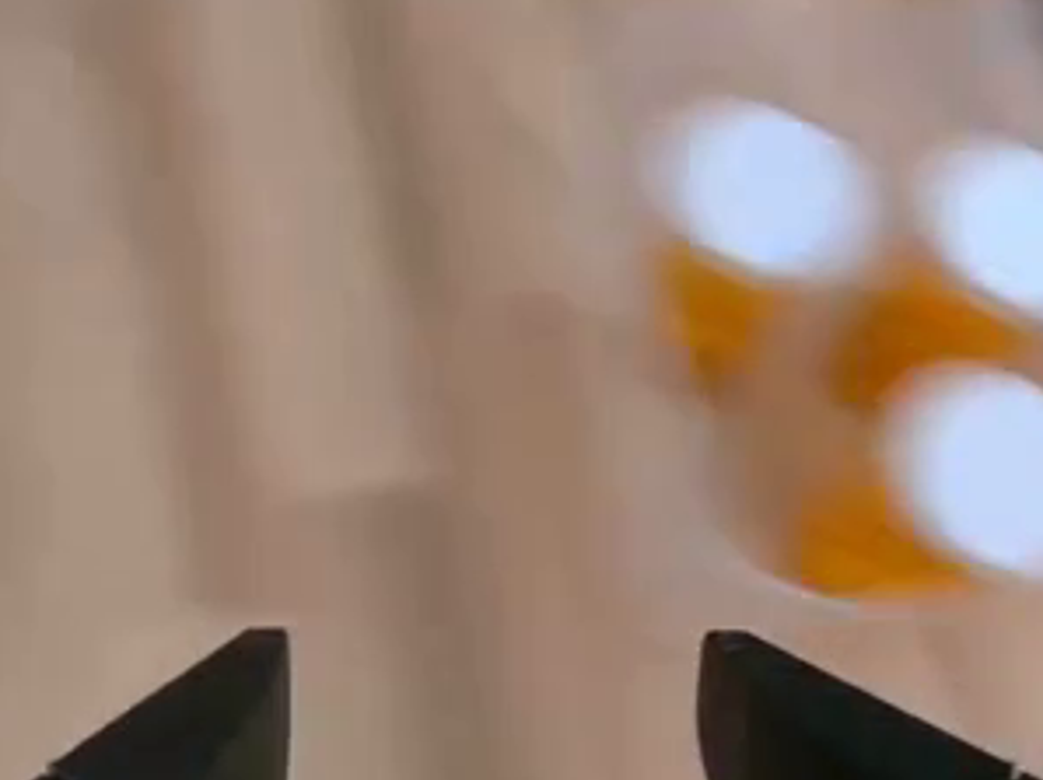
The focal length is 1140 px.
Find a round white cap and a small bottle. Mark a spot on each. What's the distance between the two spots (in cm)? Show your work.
Round white cap: at (1027, 232), depth ≈ 25.9 cm
Small bottle: at (764, 190), depth ≈ 25.3 cm
Gap across the image ≈ 6.3 cm
Depth gap = 25.9 − 25.3 = 0.6 cm
Distance = √(gap across the image² + depth gap²) = √(6.3² + 0.6²) = 6.3 cm
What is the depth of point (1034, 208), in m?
0.261
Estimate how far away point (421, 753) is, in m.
0.273
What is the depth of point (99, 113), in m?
0.332
